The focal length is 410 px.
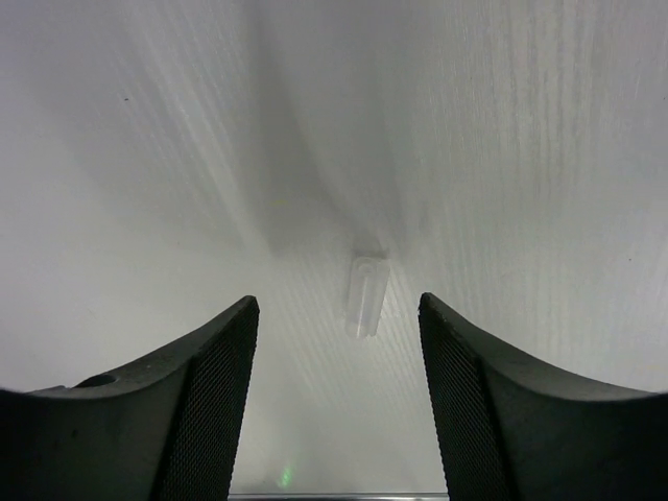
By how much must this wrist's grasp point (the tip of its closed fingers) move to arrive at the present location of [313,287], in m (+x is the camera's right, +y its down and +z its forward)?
(-0.010, -0.003, 0.028)

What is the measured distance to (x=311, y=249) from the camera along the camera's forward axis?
0.537 ft

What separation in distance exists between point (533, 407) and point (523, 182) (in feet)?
0.305

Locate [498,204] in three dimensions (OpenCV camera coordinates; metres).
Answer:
(0.055, -0.017, 0.142)

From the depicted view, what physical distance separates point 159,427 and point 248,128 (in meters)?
0.095

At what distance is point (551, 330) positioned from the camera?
180 millimetres

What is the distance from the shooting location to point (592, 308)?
17.0 centimetres

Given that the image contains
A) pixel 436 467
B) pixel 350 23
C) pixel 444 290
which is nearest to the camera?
pixel 350 23

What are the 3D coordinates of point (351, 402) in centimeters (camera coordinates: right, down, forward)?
(0.6, 8.6, 23.3)

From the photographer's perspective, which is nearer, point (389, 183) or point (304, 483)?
point (389, 183)

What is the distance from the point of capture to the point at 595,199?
137mm

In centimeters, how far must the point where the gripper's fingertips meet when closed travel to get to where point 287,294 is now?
3.9

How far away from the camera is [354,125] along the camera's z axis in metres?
0.129

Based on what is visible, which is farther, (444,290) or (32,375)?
(32,375)

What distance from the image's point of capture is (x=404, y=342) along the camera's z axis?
195mm

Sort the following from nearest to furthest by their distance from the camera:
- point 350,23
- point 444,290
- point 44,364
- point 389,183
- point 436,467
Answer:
point 350,23
point 389,183
point 444,290
point 44,364
point 436,467

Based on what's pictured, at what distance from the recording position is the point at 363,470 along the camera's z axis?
0.289 metres

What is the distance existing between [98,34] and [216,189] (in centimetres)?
5.7

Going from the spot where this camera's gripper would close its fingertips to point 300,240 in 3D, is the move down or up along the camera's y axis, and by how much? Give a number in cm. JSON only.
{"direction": "up", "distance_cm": 2.3}

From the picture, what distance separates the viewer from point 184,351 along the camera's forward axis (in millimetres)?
94

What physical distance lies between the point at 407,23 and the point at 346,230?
72 mm

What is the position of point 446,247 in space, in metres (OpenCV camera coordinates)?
(0.041, -0.002, 0.157)

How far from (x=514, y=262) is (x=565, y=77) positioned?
0.069m

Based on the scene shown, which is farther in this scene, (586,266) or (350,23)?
(586,266)

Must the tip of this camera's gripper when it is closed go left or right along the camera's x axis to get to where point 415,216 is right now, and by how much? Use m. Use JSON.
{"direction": "right", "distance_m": 0.029}

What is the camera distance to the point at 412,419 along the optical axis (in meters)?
0.239
